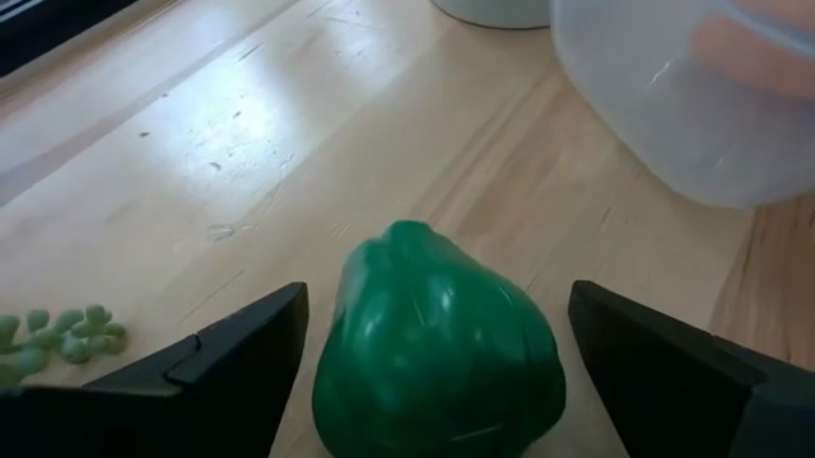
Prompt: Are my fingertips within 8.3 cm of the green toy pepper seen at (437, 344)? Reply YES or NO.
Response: YES

